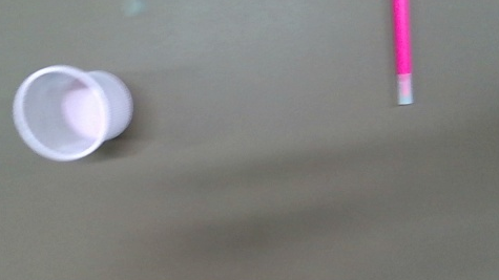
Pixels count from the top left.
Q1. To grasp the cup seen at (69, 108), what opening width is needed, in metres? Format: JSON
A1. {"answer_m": 0.114}

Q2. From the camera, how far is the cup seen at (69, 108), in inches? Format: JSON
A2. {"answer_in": 18.0}

